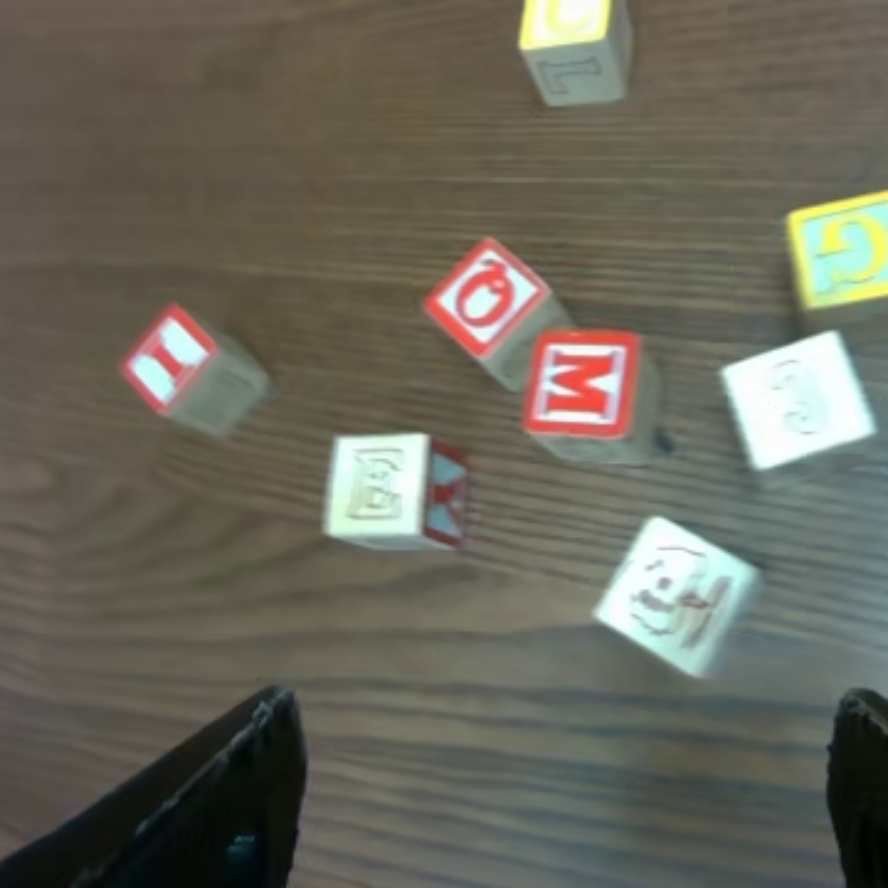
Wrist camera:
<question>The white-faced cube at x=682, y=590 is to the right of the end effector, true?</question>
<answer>Yes.</answer>
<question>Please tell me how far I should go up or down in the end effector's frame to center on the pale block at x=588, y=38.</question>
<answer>In gripper coordinates, the vertical correction needed to align with the pale block at x=588, y=38 is 8.3 centimetres up.</answer>
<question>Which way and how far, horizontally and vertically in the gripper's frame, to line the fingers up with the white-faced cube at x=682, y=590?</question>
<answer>Aligning the claw with the white-faced cube at x=682, y=590 in the gripper's own frame takes 2.8 centimetres to the right and 4.3 centimetres down.</answer>
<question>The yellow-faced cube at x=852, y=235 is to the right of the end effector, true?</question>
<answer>Yes.</answer>
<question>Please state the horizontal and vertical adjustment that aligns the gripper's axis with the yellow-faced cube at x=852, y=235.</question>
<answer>You'd move 7.5 centimetres to the right and 3.3 centimetres up.</answer>
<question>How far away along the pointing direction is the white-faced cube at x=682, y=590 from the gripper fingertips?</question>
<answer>Something like 9.0 centimetres.</answer>
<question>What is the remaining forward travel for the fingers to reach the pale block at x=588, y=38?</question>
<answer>Something like 21.2 centimetres.</answer>
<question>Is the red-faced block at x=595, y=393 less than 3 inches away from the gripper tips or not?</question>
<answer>No.</answer>
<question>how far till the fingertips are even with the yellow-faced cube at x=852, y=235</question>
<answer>14.1 centimetres from the fingertips.</answer>
